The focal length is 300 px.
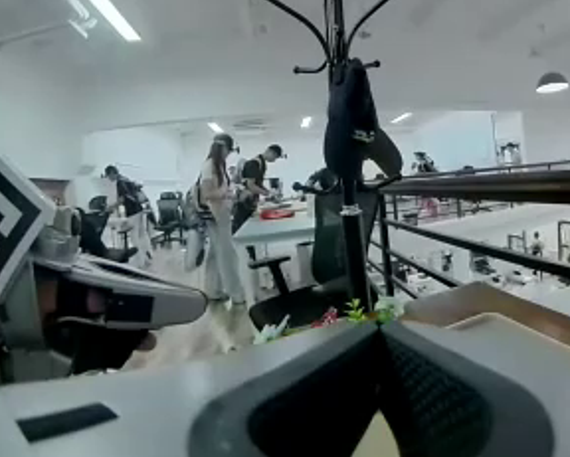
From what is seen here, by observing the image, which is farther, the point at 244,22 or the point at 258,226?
the point at 244,22

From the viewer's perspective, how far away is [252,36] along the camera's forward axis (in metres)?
3.98

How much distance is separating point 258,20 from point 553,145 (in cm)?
534.9

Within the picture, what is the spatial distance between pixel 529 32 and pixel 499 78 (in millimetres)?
921

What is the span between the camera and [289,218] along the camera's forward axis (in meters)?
2.65

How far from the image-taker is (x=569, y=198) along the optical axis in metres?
0.44

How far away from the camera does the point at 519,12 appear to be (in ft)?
8.79

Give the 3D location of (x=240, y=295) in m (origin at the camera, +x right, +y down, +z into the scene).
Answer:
(-0.432, 0.638, 2.963)

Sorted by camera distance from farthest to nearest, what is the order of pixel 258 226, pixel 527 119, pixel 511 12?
1. pixel 527 119
2. pixel 511 12
3. pixel 258 226

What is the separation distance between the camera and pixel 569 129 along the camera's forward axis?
3.57 meters

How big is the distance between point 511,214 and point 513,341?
511.0 centimetres

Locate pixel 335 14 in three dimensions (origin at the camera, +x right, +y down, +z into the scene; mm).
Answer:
(100, -540, 639)

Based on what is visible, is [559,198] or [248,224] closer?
[559,198]

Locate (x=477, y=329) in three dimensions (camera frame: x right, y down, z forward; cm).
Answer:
(32.7, 19.4, 45.4)

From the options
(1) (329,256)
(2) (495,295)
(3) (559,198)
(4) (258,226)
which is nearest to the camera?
(3) (559,198)

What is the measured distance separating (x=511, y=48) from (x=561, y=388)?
221.35 inches

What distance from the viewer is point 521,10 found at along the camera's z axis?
8.637 feet

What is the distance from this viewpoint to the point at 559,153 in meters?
3.71

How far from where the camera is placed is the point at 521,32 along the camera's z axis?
3026 mm

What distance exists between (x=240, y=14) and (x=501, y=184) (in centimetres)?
412.7

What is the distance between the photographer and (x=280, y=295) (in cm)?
170.9

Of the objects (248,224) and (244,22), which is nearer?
(248,224)

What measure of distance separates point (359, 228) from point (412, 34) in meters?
4.47
